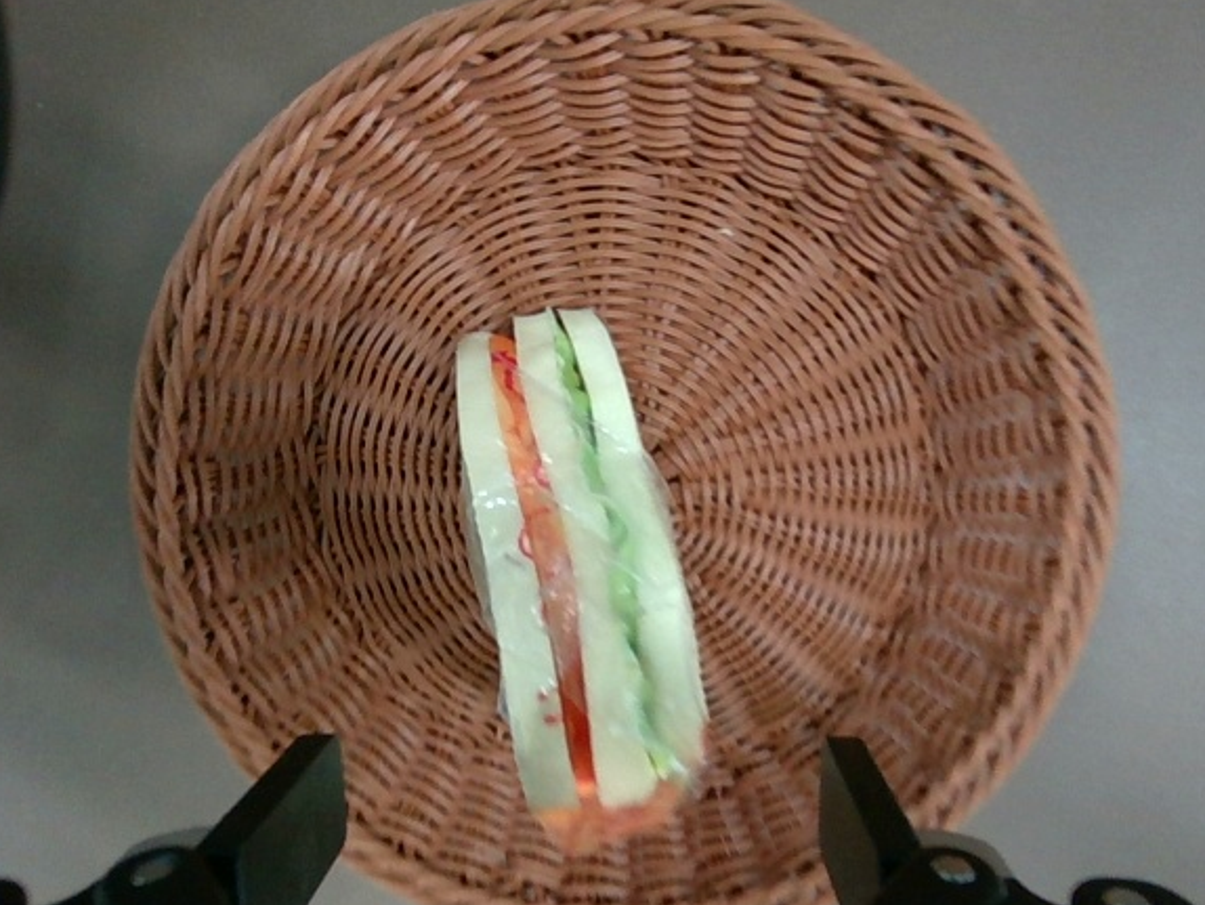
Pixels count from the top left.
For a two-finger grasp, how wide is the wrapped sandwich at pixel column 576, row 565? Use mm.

51

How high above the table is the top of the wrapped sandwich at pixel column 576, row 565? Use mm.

124

